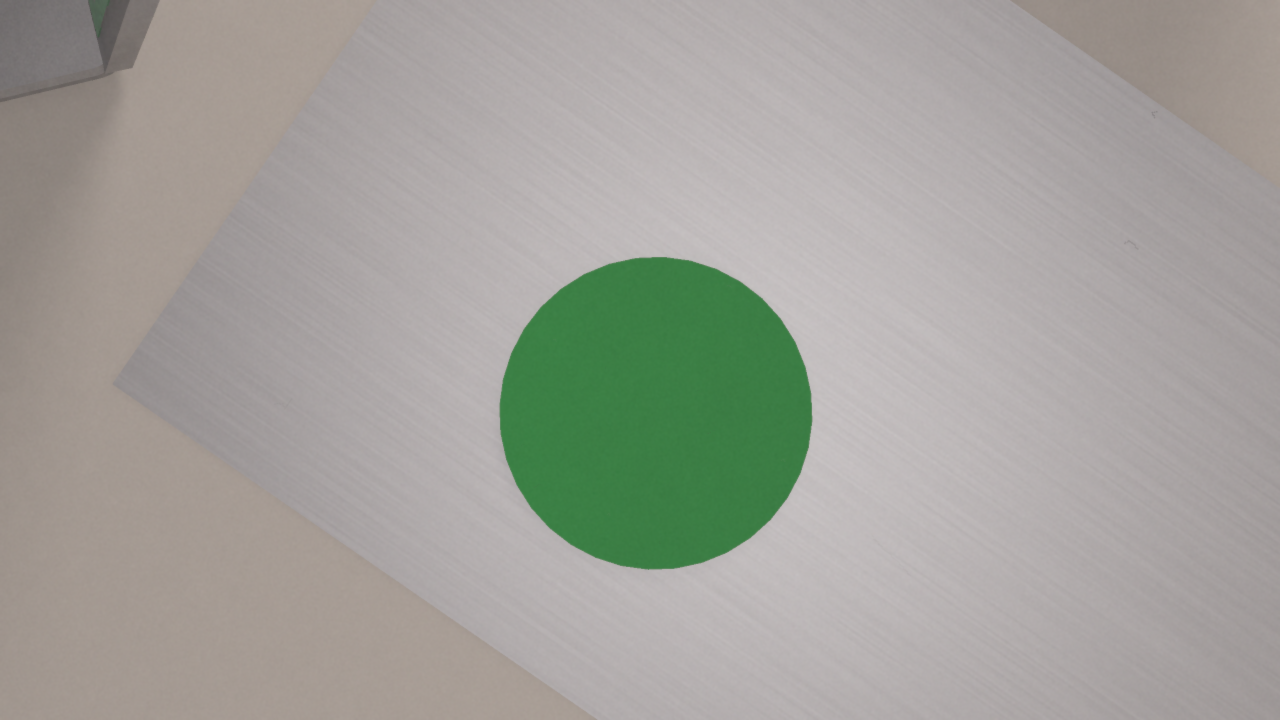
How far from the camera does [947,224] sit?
2.603 ft

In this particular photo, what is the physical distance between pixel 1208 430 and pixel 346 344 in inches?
9.88

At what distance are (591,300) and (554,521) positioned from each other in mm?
65

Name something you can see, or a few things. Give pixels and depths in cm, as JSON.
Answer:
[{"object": "coaster", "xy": [655, 413], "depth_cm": 79.0}]

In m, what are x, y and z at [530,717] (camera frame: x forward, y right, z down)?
(0.797, -0.032, 0.104)

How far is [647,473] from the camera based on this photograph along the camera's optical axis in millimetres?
791

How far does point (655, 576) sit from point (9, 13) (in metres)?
0.24

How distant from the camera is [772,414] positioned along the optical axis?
790 millimetres

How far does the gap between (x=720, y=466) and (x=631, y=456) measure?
1.02 inches

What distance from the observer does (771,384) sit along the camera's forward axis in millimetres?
790

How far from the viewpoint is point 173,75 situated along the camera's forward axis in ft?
2.60

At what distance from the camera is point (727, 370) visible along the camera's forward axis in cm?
79.0

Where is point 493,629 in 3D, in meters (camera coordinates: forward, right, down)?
(0.796, -0.043, 0.078)

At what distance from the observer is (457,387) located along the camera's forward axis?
794 millimetres

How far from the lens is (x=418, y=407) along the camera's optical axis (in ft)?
2.61
